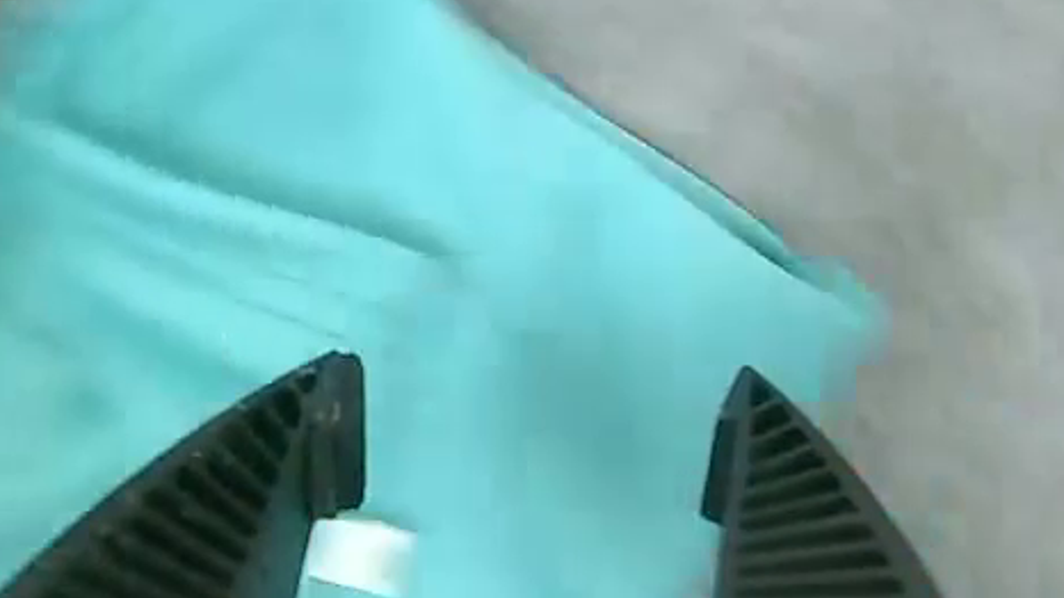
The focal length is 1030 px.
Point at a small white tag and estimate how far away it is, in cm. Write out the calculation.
Pixel: (364, 555)
Endpoints: (351, 588), (368, 522)
Size in the image = √((368 - 351)² + (588 - 522)²) = 68 px
Physical size ≈ 1.4 cm
Distance = focal length · physical size / size in the image = 1030 · 1.4 / 68 = 21.2 cm
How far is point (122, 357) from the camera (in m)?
0.203
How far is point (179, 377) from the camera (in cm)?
20.4
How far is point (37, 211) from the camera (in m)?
0.201
